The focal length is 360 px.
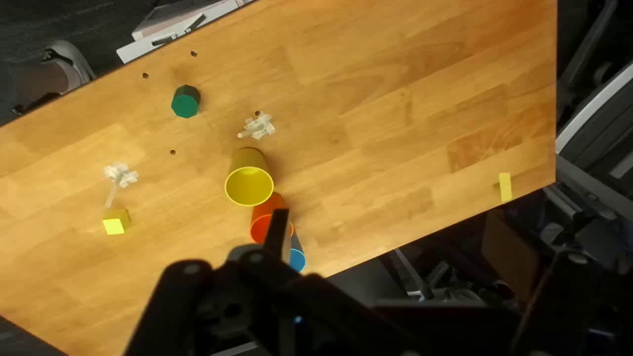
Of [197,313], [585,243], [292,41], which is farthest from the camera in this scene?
[585,243]

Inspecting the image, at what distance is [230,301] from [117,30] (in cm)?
131.8

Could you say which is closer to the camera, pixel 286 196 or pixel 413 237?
pixel 286 196

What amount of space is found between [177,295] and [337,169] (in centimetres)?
60.6

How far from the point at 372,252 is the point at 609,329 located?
0.74 m

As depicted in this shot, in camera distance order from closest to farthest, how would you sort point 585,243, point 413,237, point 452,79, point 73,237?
point 452,79
point 73,237
point 413,237
point 585,243

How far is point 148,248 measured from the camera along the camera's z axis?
0.72m

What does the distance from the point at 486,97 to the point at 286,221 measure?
63.2cm

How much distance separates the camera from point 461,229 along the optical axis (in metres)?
1.64

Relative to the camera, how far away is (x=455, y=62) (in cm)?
61.3

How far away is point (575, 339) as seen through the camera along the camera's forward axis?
2.92 inches

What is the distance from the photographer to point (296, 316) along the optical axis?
9.1cm

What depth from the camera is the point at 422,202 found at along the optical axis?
78.2 cm

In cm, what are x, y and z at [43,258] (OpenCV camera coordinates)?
(-52.4, 14.9, 69.3)

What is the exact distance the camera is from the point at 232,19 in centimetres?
51.8

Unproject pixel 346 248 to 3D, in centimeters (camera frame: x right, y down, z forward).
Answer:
(6.4, 15.5, 82.0)

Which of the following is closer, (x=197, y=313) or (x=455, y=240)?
(x=197, y=313)

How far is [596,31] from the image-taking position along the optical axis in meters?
1.16

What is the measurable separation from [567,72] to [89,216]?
1421 millimetres

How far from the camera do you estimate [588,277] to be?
105 mm

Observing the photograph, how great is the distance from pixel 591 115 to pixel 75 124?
119.6cm

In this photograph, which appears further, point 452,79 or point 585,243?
point 585,243

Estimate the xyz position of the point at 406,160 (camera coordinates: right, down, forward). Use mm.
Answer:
(173, -37, 712)
